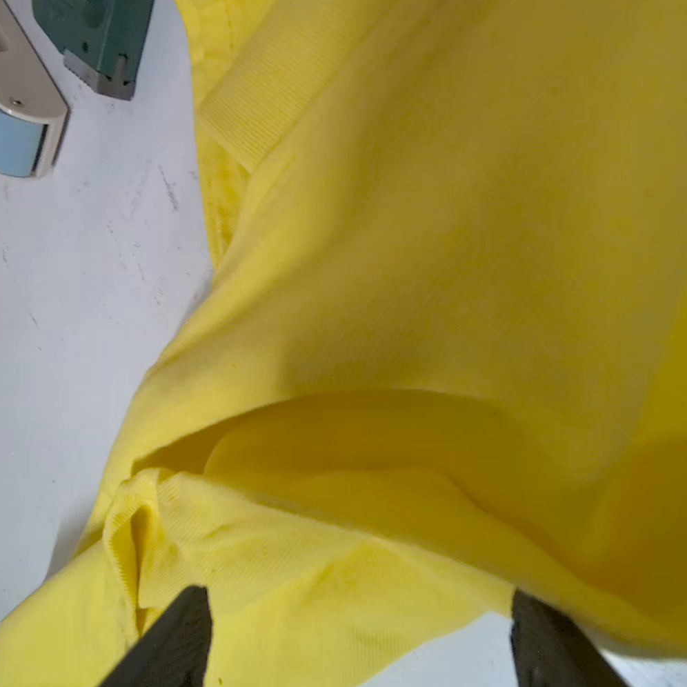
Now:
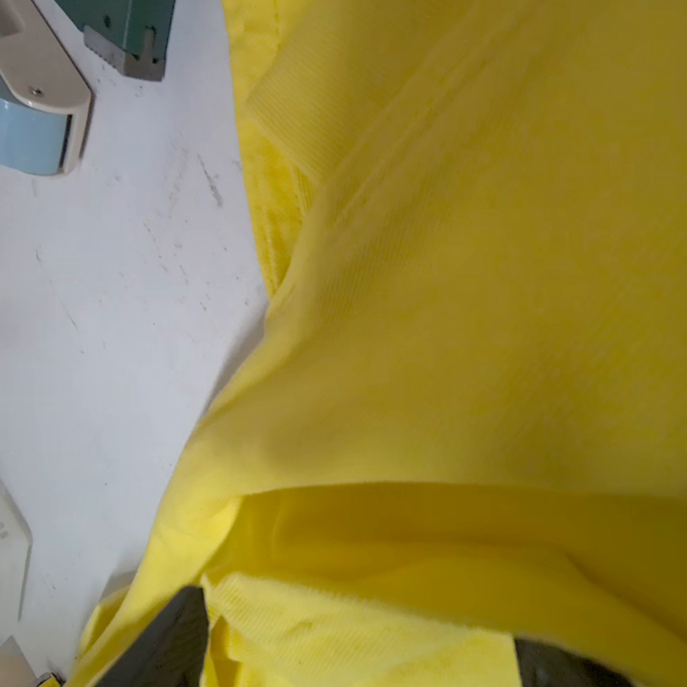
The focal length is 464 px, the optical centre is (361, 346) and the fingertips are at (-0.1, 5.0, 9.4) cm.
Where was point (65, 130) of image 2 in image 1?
[40, 138]
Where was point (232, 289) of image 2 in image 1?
[183, 284]
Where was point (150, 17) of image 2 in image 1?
[123, 46]
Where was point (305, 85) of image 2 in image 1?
[248, 94]
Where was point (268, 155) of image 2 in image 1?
[220, 158]
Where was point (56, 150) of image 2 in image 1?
[31, 155]
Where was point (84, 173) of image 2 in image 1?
[55, 179]
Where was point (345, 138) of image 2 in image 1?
[277, 136]
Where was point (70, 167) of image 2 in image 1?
[42, 172]
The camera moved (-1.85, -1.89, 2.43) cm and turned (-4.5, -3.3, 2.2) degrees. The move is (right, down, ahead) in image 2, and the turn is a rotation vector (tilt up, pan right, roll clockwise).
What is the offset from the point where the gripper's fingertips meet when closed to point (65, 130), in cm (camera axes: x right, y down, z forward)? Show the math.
In image 1: (40, 138)
Lens distortion: small, but non-square pixels can throw off triangulation
Estimated depth ~ 21.4 cm
Right of the camera ~ -13.8 cm
Down from the camera ~ -9.4 cm
Offset = (right, down, depth) - fingertips = (-13.8, -9.4, 21.4) - (-0.1, 5.0, 9.4) = (-13.7, -14.4, 12.0) cm
Would the fingertips close on that exact spot? no
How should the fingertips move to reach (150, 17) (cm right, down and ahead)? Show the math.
In image 1: (123, 46)
Lens distortion: small
Without the rotation = (123, 46) rotated by (4.5, 3.3, -2.2) degrees = (132, 11)
Shift in x = 132 - 150 = -18 px
Pixels from centre = 132 - 361 = -229 px
Depth = (focal length * move right - pixels from centre * move ahead) / shift = (464 * (-1.85) - (-229) * 2.43) / (-18) = (-858.4 - (-556.47)) / (-18) = -301.93 / (-18) = 16.8 cm
Right of the camera ~ -7.7 cm
Down from the camera ~ -11.2 cm
Offset = (right, down, depth) - fingertips = (-7.7, -11.2, 16.8) - (-0.1, 5.0, 9.4) = (-7.6, -16.2, 7.4) cm
Would the fingertips close on that exact spot? no
